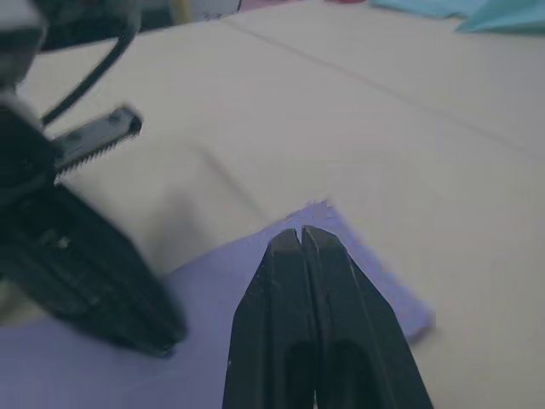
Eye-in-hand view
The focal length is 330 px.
The z-distance from the camera to pixel x=306, y=66 is thirty-eight centimetres.
The z-distance from the camera to pixel x=38, y=282 is ten centimetres.
The z-distance from the camera to pixel x=255, y=284 is seven centimetres.
The z-distance from the camera to pixel x=67, y=296 is ten centimetres.
The z-distance from the camera to pixel x=357, y=341 is six centimetres.
The z-distance from the camera to pixel x=192, y=233 is seventeen centimetres.
